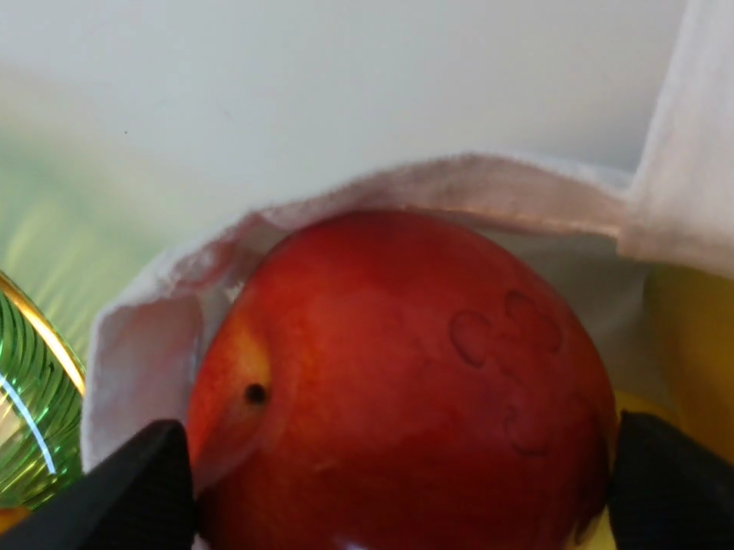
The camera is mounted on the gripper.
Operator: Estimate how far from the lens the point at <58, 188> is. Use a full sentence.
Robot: From the lens, the point at <58, 188> is about 19.3 cm away.
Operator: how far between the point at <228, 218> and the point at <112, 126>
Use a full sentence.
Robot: Taking depth into account, the point at <228, 218> and the point at <112, 126> are 4.0 cm apart.
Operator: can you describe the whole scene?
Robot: a big glossy red fruit with a small dark spot and some faint curved marks on its skin sits inside a white fabric holder, with yellow items partly visible beside it. on the left there's a shiny, ridged, see-through green object casting a greenish tint on the white surface. two blurry dark gripper fingers poke in at the bottom corners.
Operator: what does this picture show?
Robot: a close-up of a shiny round red fruit in a white cloth bag or liner, with dark gripper fingers on either side of it.
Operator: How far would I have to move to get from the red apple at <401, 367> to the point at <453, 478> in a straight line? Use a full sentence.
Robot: Measured point to point, the red apple at <401, 367> and the point at <453, 478> are 1.7 cm apart.
